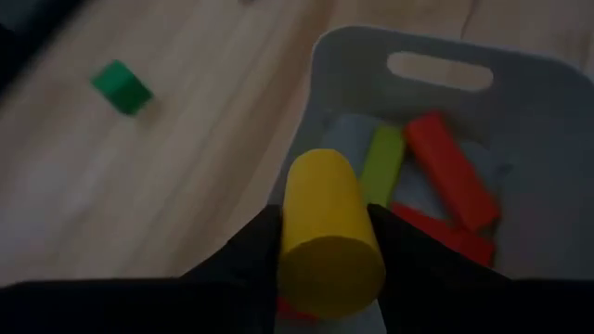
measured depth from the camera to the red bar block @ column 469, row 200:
18 centimeters
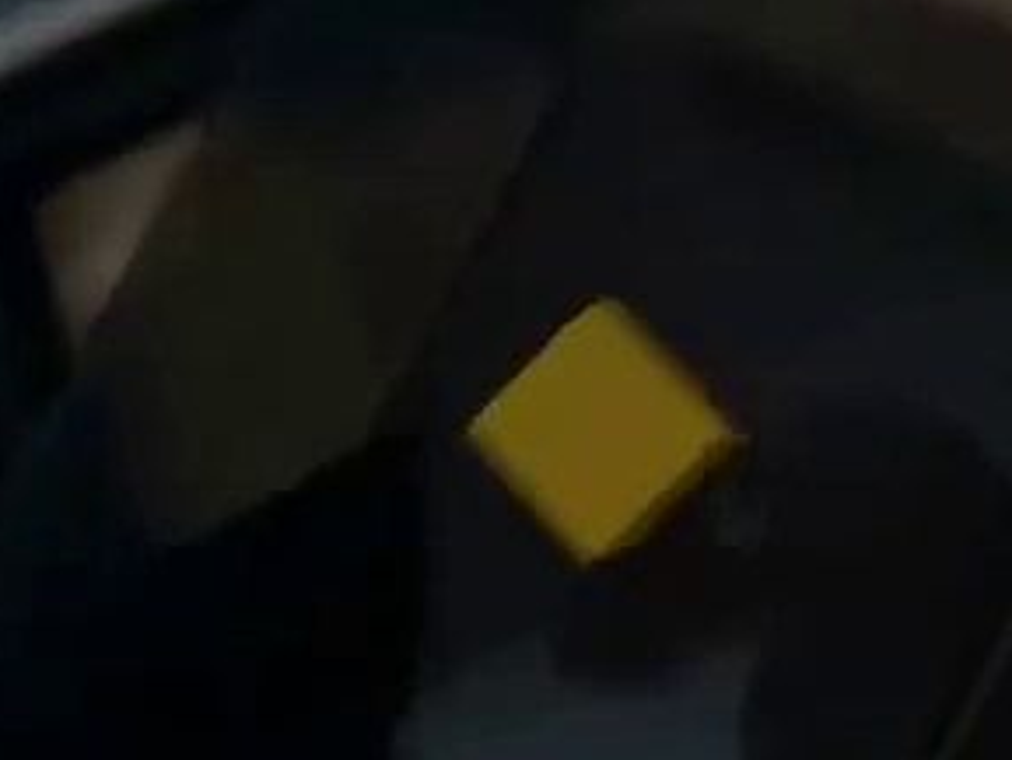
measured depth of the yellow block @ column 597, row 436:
18 centimeters
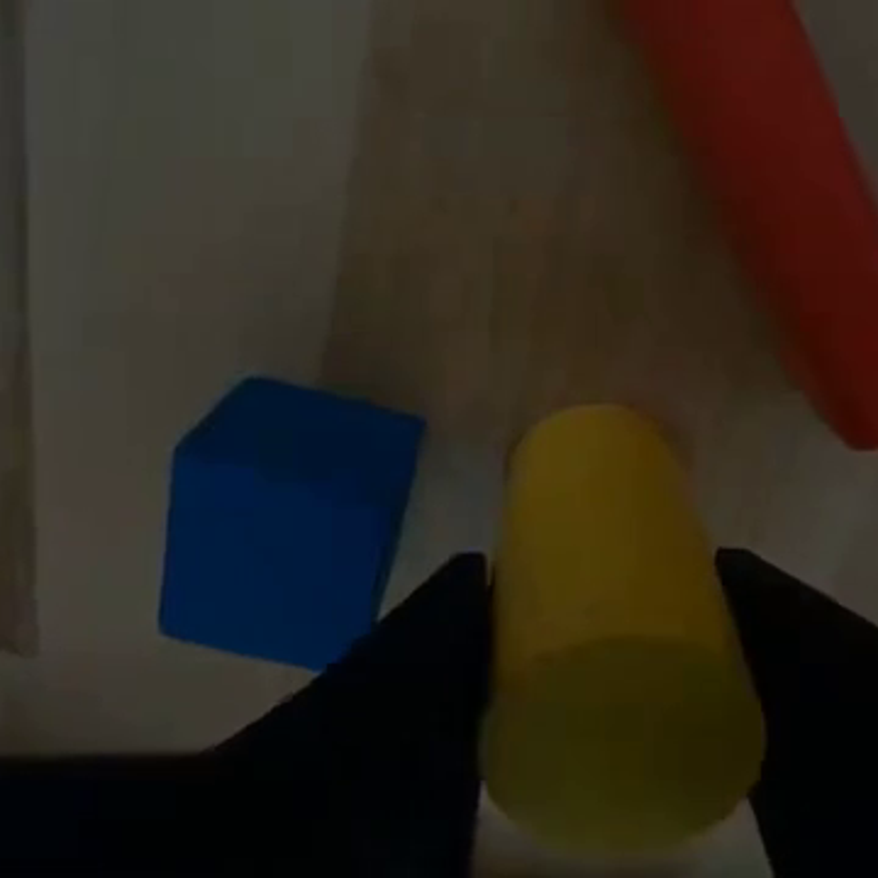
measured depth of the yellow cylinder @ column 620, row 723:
8 centimeters
